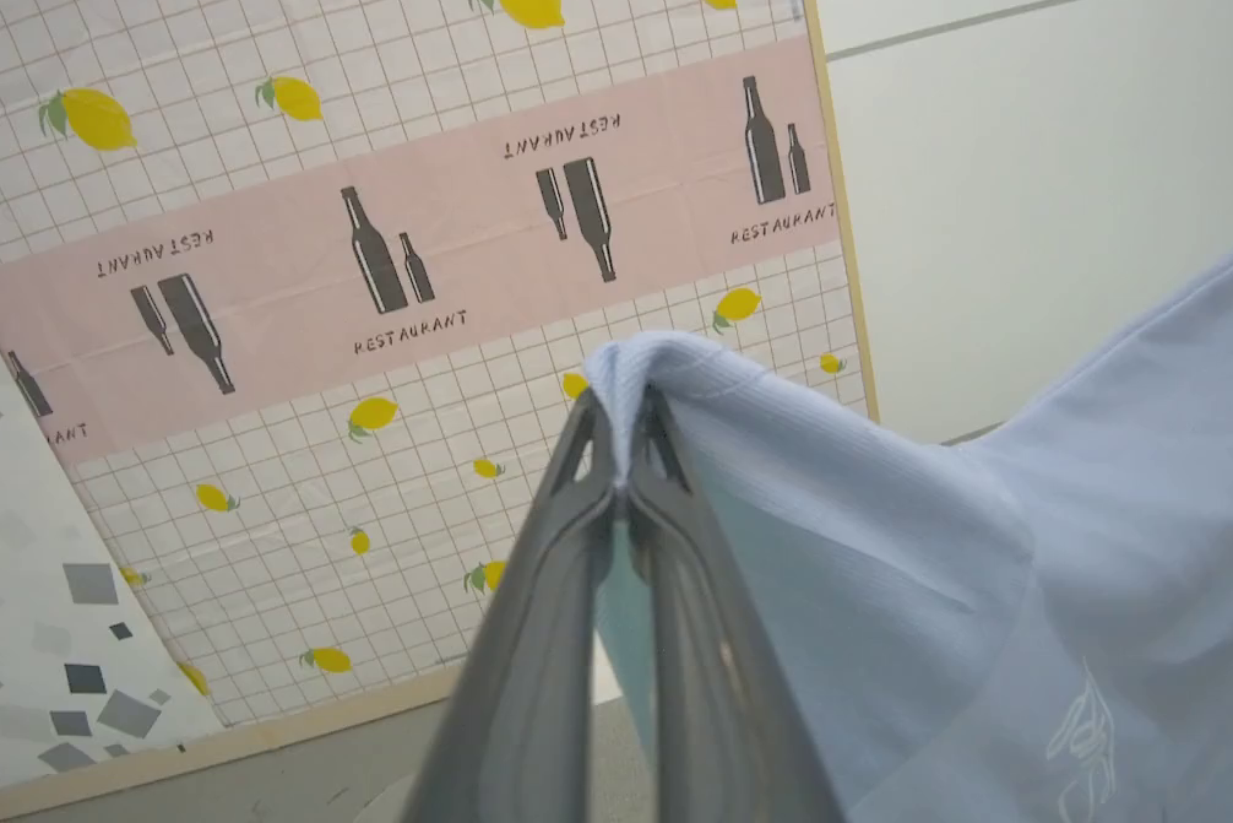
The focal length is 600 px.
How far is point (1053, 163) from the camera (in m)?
1.136
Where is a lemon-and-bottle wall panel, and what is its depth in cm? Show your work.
Position in the image: (304, 309)
Opposite edges: (0, 340), (830, 199)
Size in pixels = sqrt((830 - 0)^2 + (340 - 199)^2) = 842 px
Actual size ≈ 121.7 cm
Depth = focal length * actual size / size in pixels = 600 * 121.7 / 842 = 86.7 cm
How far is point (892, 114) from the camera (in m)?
1.067
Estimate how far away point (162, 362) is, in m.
0.841
